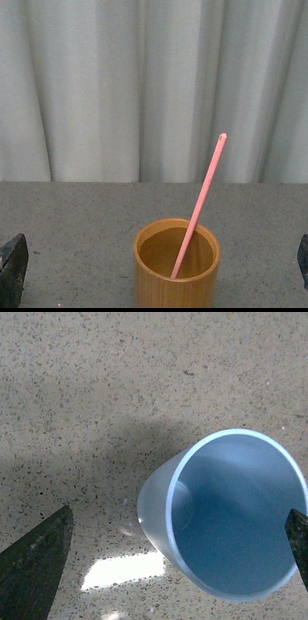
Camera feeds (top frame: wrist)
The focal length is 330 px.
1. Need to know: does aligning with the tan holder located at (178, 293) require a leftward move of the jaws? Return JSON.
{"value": false}
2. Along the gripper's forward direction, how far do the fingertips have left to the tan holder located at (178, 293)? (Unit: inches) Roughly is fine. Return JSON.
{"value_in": 5}
